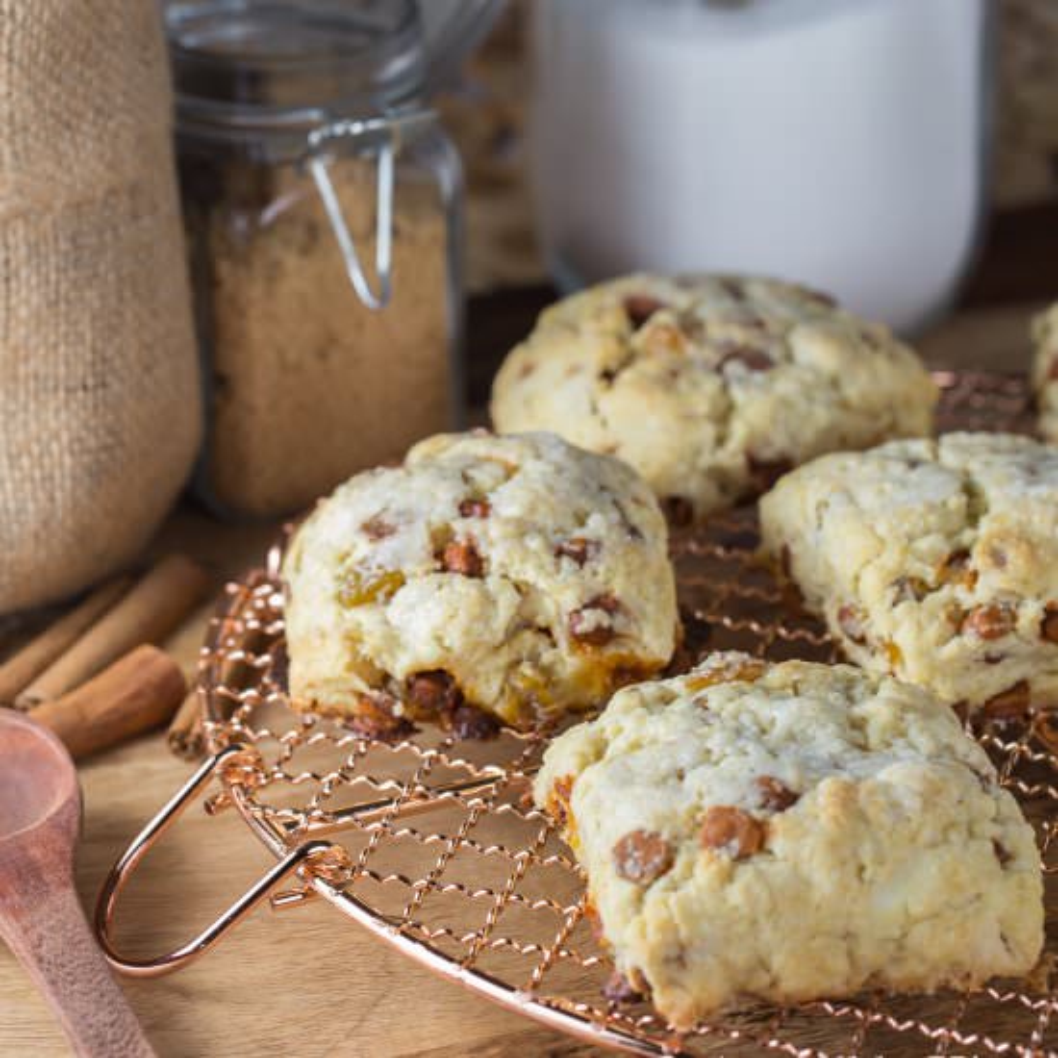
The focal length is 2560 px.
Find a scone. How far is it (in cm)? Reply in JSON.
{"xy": [793, 839], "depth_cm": 36.8}
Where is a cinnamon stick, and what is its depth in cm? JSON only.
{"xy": [125, 628], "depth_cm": 47.6}
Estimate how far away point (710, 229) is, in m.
0.551
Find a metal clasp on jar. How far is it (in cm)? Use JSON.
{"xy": [385, 152], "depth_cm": 49.1}
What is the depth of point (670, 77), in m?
0.533
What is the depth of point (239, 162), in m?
0.489
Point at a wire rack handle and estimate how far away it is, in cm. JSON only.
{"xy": [239, 908], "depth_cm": 38.2}
